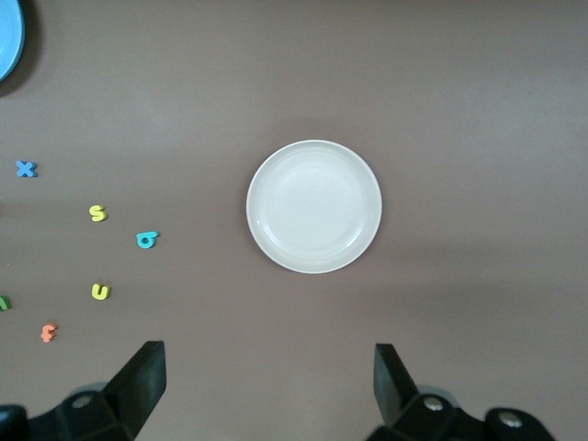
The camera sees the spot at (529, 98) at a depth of 20.4 inches.
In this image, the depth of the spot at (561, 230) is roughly 21.4 inches.
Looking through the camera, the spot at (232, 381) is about 23.4 inches away.
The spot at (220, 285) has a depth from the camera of 22.5 inches.
